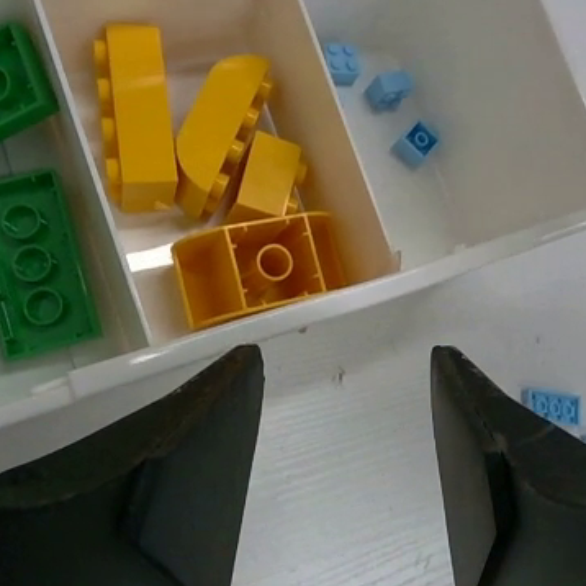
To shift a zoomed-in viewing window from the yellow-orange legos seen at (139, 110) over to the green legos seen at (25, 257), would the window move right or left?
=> left
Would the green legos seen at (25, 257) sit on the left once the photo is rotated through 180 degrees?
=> no
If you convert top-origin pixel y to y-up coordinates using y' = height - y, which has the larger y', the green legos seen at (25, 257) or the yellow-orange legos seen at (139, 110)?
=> the yellow-orange legos
